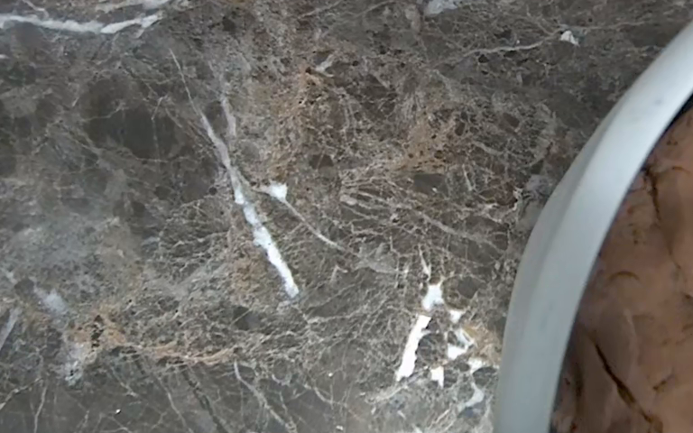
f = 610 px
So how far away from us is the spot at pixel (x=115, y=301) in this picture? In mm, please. I'd estimate 289 mm.
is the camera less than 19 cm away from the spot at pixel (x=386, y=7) No.
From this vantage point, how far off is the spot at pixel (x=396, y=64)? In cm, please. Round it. Roughly 27 cm from the viewpoint.
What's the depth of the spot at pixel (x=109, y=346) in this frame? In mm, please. 289 mm or so.
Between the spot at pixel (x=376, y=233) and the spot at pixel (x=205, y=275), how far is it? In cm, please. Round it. Just about 7 cm.
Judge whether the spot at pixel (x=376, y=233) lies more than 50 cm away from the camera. No.
